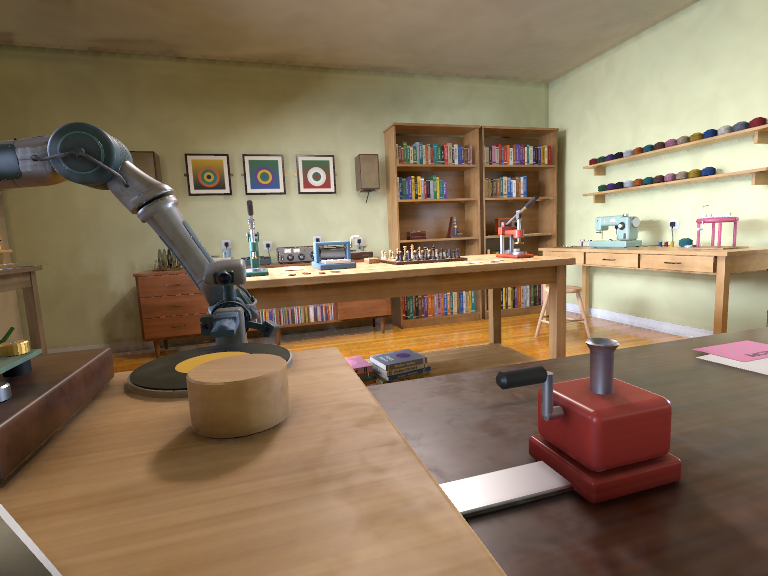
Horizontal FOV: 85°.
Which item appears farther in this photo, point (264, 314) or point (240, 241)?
point (240, 241)

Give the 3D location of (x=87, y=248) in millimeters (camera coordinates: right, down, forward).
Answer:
(-2615, -348, 3673)

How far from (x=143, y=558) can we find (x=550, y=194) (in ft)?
16.561

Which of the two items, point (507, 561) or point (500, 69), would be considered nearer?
point (507, 561)

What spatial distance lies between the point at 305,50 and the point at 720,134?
10.983 ft

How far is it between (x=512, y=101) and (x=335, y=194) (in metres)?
2.310

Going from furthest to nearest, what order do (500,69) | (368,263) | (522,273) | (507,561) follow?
(500,69) > (368,263) > (522,273) > (507,561)

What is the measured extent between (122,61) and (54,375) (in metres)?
4.301

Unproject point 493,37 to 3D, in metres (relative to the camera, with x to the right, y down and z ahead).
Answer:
(0.952, -2.179, 3.622)

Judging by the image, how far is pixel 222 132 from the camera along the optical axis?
3.886 meters

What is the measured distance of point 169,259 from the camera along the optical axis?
152.35 inches

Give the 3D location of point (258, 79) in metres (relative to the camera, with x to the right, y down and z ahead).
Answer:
(-1.183, -1.966, 3.927)

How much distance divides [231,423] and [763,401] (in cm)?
57.8

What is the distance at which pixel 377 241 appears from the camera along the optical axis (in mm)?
4426

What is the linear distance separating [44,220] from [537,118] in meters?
5.041

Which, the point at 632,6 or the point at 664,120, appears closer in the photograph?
the point at 632,6

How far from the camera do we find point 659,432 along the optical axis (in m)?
0.329

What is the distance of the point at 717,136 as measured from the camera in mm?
2957

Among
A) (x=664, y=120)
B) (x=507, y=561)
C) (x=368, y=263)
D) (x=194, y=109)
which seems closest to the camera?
(x=507, y=561)

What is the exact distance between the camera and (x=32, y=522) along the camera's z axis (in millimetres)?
231

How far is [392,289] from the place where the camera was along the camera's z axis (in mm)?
1854

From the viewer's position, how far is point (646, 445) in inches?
12.87

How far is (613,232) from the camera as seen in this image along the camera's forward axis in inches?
161.65
